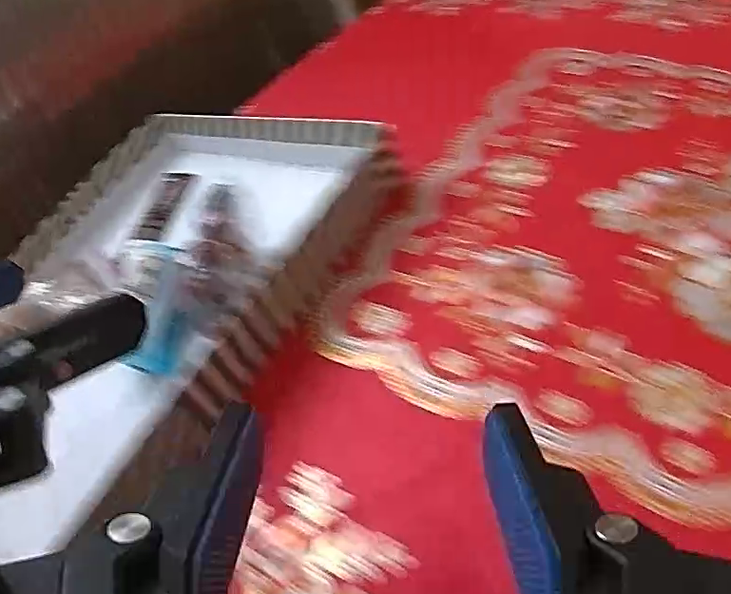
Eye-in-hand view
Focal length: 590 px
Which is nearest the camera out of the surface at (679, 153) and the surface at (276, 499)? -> the surface at (276, 499)
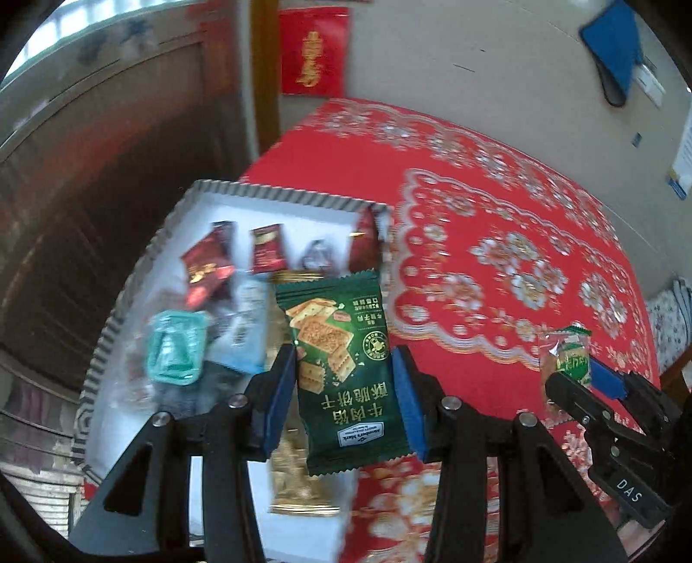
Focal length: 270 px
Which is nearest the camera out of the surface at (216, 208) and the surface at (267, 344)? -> the surface at (267, 344)
